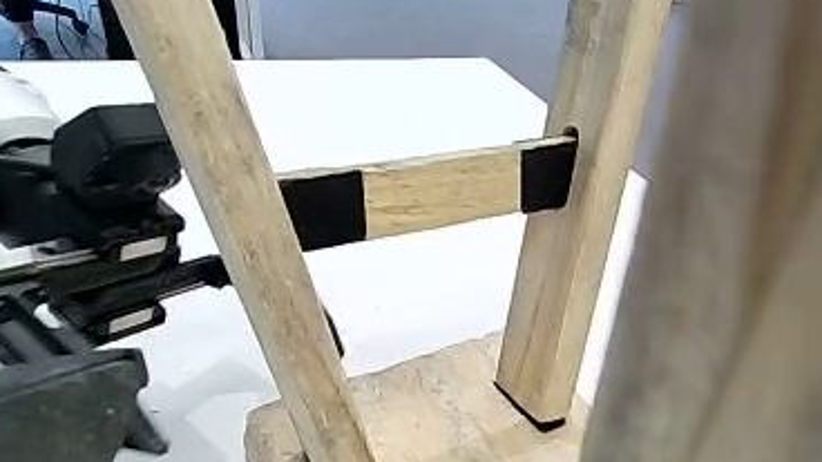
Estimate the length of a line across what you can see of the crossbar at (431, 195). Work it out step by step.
True size ≈ 2.5 cm
Endpoints: (426, 156), (437, 229)
Size in pixels = √((437 - 426)² + (229 - 156)²) = 74 px
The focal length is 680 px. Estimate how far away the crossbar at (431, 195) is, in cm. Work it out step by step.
Distance = focal length · true size / size in pixels = 680 · 2.5 / 74 = 23.0 cm
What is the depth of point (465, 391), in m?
0.32
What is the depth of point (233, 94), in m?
0.18
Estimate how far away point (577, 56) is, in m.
0.24
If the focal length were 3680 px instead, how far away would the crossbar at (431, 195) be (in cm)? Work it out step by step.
Distance = focal length · true size / size in pixels = 3680 · 2.5 / 74 = 124.3 cm
